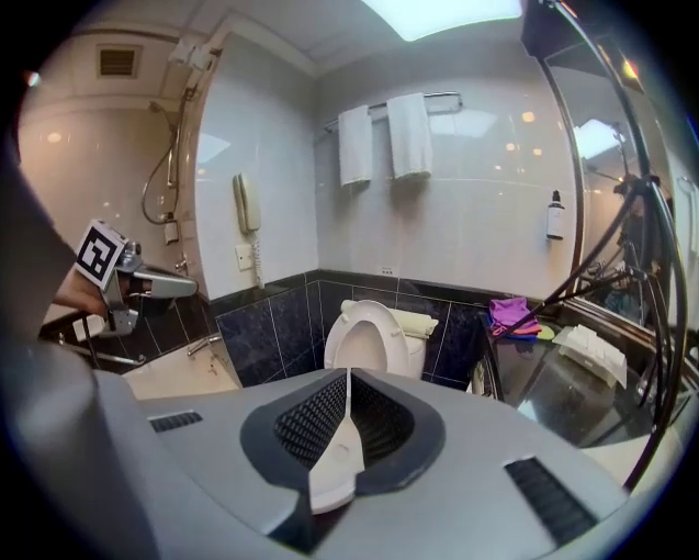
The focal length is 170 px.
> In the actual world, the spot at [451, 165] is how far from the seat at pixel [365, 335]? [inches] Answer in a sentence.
Between the spot at [451, 165] and the seat at pixel [365, 335], the distance is 28.4 inches.
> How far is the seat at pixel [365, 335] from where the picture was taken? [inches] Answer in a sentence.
As far as I can tell, the seat at pixel [365, 335] is 24.0 inches from the camera.
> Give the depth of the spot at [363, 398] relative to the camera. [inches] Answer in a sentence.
The photo places the spot at [363, 398] at a depth of 3.5 inches.
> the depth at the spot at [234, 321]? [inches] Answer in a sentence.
The spot at [234, 321] has a depth from the camera of 21.6 inches.
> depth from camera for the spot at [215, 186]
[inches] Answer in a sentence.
Seen from the camera, the spot at [215, 186] lies at a depth of 16.8 inches.
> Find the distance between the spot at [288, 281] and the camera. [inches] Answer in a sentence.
From the viewpoint of this photo, the spot at [288, 281] is 30.0 inches away.
